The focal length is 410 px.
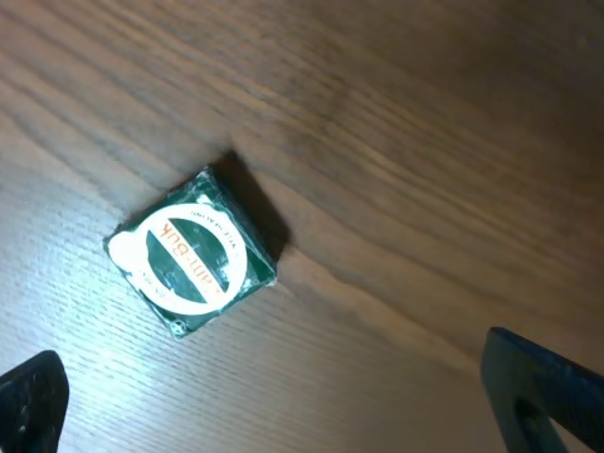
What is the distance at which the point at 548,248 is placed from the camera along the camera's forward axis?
0.235 metres

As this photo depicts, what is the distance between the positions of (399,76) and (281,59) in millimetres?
58

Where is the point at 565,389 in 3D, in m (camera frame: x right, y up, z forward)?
(0.044, -0.028, 0.073)

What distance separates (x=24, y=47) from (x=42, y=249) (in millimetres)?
101

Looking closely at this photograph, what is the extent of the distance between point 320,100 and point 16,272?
184mm

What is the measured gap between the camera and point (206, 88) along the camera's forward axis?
0.637 feet

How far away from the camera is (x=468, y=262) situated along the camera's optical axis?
232mm

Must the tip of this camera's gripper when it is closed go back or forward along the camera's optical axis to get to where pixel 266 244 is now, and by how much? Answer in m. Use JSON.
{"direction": "forward", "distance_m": 0.122}

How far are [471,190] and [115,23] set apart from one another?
0.195m

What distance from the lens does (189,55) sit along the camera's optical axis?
0.190 meters

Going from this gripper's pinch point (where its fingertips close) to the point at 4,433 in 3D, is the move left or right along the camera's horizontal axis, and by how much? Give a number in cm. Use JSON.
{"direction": "left", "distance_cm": 4.4}

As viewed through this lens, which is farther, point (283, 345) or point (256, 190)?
point (283, 345)

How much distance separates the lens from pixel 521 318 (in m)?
0.245

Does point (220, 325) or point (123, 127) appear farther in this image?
point (220, 325)

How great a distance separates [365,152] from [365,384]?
0.134 metres

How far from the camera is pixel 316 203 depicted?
0.704 ft

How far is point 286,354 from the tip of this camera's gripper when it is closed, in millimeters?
145

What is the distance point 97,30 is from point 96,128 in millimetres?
45

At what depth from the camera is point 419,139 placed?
213mm

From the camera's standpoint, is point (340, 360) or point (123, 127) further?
point (340, 360)

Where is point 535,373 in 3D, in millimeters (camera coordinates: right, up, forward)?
(43, -27, 80)

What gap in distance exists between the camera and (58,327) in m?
0.215

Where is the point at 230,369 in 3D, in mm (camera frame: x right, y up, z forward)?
(-41, -82, 232)

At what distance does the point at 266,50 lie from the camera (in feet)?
0.635

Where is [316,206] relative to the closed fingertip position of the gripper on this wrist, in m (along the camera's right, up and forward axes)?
(0.017, 0.045, 0.121)

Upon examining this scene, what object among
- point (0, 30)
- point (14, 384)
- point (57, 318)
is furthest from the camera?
point (57, 318)

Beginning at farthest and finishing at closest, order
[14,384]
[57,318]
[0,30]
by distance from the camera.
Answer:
[57,318] > [0,30] > [14,384]
